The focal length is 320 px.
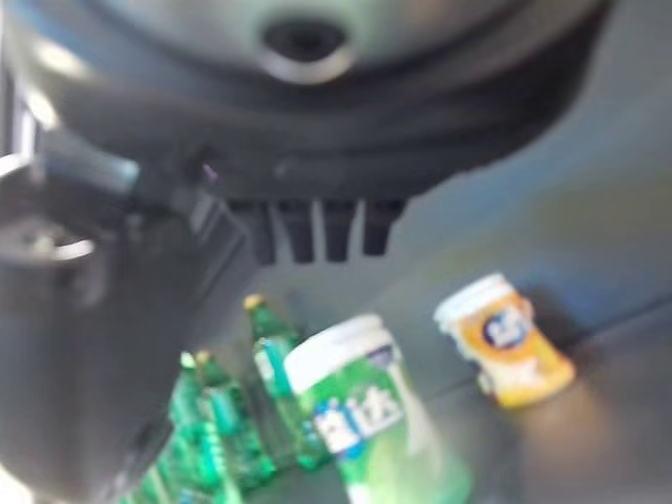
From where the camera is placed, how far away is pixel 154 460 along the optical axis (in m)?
0.079

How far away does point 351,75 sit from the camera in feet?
0.150

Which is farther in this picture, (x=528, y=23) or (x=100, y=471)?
(x=100, y=471)

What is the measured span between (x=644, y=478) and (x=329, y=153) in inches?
4.88

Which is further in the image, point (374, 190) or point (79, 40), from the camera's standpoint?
point (374, 190)

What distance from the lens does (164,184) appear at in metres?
0.059

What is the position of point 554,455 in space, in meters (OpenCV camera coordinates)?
(0.089, 0.077, 0.127)

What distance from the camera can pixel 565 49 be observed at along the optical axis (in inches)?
1.86

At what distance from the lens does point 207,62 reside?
0.042 metres

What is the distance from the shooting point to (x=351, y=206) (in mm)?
98

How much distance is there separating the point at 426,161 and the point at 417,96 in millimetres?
13

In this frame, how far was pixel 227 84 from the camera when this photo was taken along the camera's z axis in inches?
1.79

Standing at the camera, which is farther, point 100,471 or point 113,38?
point 100,471

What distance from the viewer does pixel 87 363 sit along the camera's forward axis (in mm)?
55

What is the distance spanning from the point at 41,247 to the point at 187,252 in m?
0.023

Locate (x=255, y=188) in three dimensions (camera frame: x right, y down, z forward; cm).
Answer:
(-1.7, -1.6, 6.9)

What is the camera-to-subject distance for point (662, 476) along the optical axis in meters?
0.085

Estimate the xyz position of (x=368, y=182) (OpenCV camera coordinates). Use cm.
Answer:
(0.7, -1.7, 6.6)

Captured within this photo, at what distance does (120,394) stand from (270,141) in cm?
5.6

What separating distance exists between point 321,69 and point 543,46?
0.032 meters
